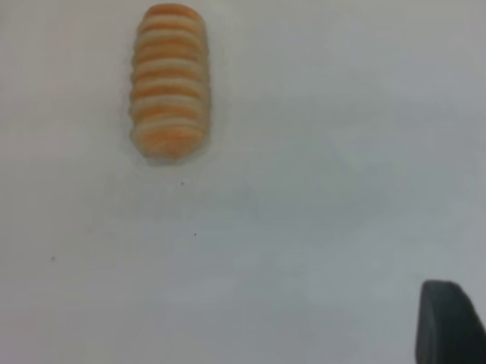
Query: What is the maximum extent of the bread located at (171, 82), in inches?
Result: 5.5 inches
